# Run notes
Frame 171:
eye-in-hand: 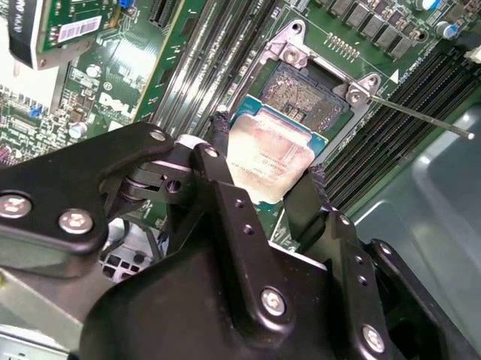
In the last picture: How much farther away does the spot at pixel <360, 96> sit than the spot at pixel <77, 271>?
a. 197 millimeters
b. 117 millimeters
b
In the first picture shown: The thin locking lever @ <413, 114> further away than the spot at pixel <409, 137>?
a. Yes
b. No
b
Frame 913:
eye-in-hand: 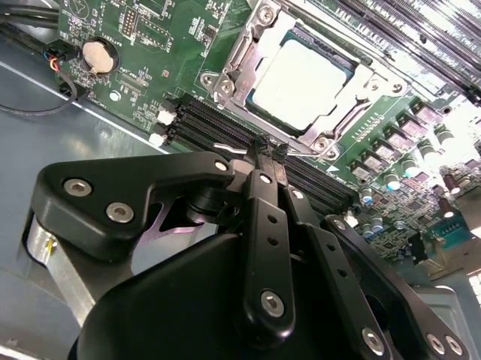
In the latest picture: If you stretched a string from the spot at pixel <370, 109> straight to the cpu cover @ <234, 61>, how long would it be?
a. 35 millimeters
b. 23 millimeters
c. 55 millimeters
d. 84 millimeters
d
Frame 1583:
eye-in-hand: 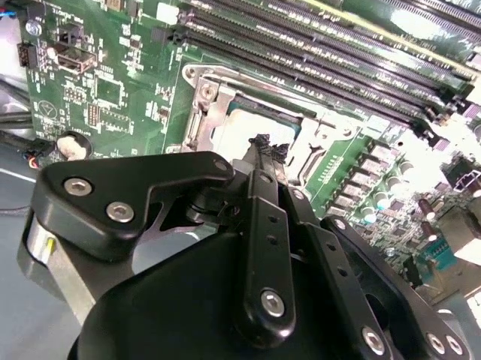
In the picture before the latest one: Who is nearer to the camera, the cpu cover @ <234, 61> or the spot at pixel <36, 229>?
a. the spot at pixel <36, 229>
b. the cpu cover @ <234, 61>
a
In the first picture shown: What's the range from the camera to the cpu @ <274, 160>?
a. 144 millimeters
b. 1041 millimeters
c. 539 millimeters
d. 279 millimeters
a
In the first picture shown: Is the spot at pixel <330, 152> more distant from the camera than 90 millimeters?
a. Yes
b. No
a
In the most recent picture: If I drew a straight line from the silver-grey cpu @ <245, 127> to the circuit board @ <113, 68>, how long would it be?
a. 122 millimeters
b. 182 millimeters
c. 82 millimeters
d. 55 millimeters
c
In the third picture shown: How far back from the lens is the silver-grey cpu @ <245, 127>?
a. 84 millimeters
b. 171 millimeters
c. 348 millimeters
b
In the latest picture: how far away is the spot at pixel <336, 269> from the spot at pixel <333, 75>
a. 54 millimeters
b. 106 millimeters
b
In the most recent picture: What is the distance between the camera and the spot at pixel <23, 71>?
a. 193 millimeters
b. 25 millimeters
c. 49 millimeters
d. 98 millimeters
a
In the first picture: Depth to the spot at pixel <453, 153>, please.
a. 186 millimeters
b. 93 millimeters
a
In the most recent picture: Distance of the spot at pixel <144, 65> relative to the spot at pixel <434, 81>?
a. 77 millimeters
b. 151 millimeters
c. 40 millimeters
b
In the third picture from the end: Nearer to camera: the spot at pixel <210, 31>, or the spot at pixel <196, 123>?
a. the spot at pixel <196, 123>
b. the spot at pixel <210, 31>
b
